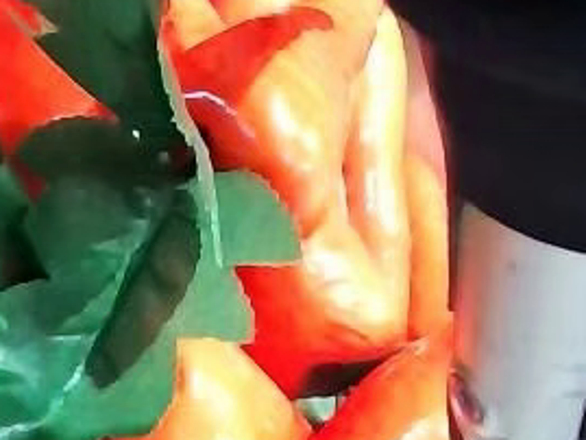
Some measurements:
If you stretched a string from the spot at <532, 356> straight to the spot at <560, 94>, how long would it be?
3.6 cm
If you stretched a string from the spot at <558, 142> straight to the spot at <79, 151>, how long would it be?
7.2 cm
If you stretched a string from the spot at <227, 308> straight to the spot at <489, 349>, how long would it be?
4.9 cm
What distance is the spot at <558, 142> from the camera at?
6.2 cm
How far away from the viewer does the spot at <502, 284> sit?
7.8 cm
